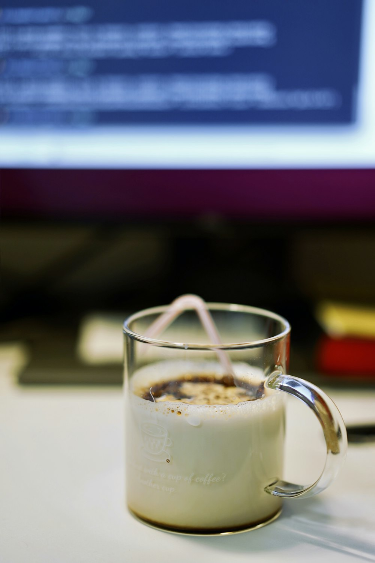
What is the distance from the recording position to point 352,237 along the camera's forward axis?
0.52 metres

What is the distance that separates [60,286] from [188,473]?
45 centimetres

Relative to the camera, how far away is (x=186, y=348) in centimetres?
25

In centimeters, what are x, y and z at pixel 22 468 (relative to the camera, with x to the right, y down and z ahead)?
(-9, 11, 32)

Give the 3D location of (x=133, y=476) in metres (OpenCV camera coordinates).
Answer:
(-0.03, 0.09, 0.28)

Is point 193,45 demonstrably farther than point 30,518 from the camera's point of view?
Yes

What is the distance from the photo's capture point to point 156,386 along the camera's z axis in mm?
286

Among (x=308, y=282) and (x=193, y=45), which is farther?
(x=308, y=282)

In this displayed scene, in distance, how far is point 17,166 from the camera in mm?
500

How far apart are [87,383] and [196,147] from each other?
8.7 inches

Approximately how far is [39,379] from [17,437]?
84mm

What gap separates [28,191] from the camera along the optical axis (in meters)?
0.51

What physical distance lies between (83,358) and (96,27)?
0.28 metres

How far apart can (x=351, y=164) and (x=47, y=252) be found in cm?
36

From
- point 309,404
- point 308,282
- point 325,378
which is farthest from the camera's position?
point 308,282

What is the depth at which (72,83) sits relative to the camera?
0.48 metres

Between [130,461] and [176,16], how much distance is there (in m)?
0.36

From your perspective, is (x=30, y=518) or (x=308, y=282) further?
(x=308, y=282)

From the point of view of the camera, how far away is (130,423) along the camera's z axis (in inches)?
11.0

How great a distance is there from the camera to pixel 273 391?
27cm

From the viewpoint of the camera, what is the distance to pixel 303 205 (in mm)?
513

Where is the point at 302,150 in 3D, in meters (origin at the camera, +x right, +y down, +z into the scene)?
(0.10, -0.11, 0.49)

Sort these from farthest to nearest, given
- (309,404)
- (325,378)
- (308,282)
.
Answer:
(308,282) → (325,378) → (309,404)
